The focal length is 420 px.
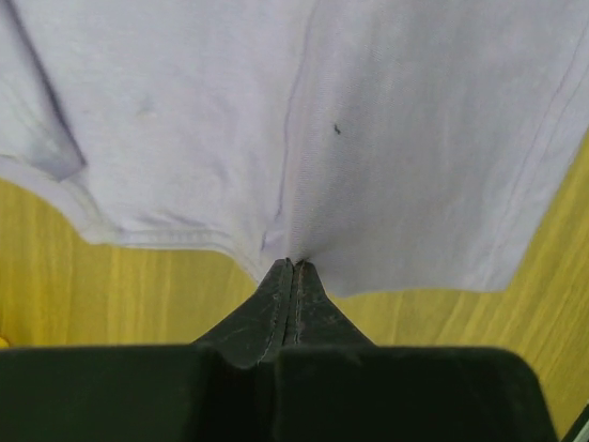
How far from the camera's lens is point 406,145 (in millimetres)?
196

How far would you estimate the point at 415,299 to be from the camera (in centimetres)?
23.2

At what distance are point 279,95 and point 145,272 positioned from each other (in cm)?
14.0

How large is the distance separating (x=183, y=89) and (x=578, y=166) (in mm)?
195

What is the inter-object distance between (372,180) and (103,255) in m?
0.17

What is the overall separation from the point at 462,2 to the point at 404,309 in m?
0.16

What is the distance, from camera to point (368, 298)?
238mm

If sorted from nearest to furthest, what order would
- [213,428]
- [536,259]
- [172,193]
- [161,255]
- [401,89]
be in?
[213,428], [401,89], [536,259], [172,193], [161,255]

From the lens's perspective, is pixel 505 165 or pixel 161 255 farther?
pixel 161 255

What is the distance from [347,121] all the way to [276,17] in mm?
57

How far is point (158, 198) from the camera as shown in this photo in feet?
0.78

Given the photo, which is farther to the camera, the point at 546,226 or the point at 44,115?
the point at 44,115

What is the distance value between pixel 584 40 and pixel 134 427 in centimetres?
21.3

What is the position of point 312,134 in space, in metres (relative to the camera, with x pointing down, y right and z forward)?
(-0.041, 0.009, 0.197)

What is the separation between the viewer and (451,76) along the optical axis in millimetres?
183

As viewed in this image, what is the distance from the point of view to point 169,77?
0.697 ft

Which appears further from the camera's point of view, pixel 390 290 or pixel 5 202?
pixel 5 202

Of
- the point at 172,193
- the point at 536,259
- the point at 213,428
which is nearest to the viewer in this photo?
the point at 213,428

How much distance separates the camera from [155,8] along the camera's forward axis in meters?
0.20

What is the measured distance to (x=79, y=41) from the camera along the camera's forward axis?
215mm

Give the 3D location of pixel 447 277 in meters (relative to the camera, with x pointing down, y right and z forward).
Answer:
(0.031, 0.083, 0.222)

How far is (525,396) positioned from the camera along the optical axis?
3.0 cm

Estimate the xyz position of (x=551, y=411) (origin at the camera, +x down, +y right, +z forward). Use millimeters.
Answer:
(114, 154, 241)
